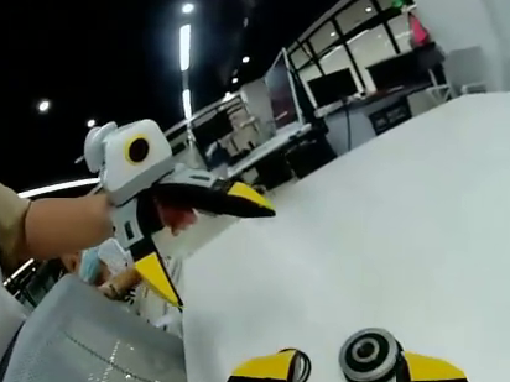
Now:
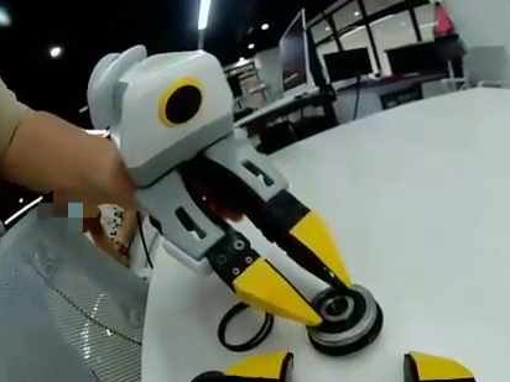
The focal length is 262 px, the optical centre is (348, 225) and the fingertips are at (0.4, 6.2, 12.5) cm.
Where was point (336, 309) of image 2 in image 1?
[364, 352]
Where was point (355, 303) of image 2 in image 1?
[380, 345]
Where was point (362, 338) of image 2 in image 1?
[388, 372]
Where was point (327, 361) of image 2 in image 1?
out of view
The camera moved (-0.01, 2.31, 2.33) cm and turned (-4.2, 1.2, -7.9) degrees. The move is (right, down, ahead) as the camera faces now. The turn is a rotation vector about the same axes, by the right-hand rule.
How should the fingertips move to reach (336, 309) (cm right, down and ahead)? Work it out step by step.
In image 1: (364, 352)
Lens distortion: too large to triangulate
Depth: about 13.9 cm
Right of the camera: about -0.7 cm
Down from the camera: about 4.7 cm
From the fingertips = (right, down, depth) - fingertips = (-0.7, 4.7, 13.9) - (0.4, 6.2, 12.5) = (-1.1, -1.5, 1.4) cm
Would the fingertips close on that exact spot? maybe
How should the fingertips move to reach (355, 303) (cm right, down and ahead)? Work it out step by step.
In image 1: (380, 345)
Lens distortion: too large to triangulate
Depth: about 13.9 cm
Right of the camera: about 0.4 cm
Down from the camera: about 4.3 cm
From the fingertips = (right, down, depth) - fingertips = (0.4, 4.3, 13.9) - (0.4, 6.2, 12.5) = (0.0, -1.9, 1.4) cm
Would the fingertips close on that exact spot? no
